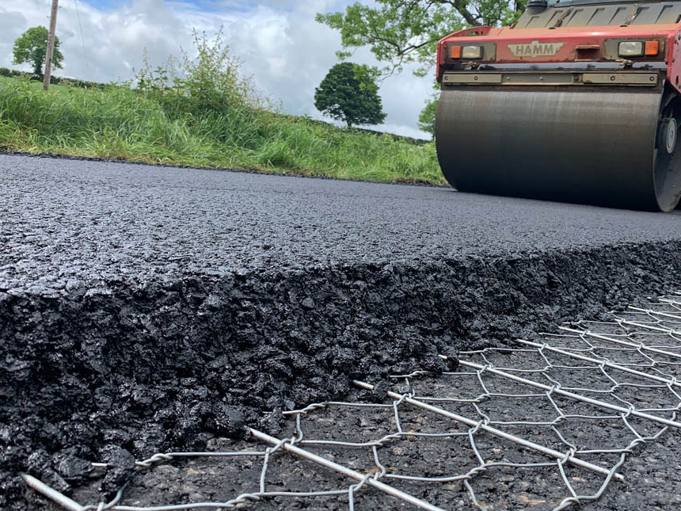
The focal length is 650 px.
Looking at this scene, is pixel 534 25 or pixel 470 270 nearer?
pixel 470 270

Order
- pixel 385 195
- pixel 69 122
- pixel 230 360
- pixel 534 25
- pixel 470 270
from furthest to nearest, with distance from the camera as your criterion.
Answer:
1. pixel 69 122
2. pixel 534 25
3. pixel 385 195
4. pixel 470 270
5. pixel 230 360

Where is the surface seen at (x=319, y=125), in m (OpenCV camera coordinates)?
(-0.36, -2.28, 11.32)

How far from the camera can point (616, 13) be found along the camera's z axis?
5508 mm

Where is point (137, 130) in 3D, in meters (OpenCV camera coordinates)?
(-2.41, -1.50, 7.88)

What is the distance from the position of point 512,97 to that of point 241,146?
182 inches

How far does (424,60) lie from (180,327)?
13.3 m

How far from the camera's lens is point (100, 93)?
868cm

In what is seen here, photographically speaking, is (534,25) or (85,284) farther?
(534,25)

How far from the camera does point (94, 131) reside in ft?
25.0

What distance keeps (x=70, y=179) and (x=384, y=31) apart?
11.1 m

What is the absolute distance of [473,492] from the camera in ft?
3.50

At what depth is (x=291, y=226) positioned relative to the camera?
241 cm

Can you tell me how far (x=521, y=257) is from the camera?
90.1 inches

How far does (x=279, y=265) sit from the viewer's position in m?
1.63

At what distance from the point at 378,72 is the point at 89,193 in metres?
11.7

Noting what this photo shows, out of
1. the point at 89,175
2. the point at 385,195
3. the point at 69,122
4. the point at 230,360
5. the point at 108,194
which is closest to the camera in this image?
the point at 230,360

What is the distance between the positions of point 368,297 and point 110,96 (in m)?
7.85

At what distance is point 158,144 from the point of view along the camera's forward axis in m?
7.82

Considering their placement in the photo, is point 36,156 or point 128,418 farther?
point 36,156

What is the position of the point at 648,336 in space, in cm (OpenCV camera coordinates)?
(105, 28, 213)

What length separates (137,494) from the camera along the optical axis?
1.01 m

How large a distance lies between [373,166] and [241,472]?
9.08 metres
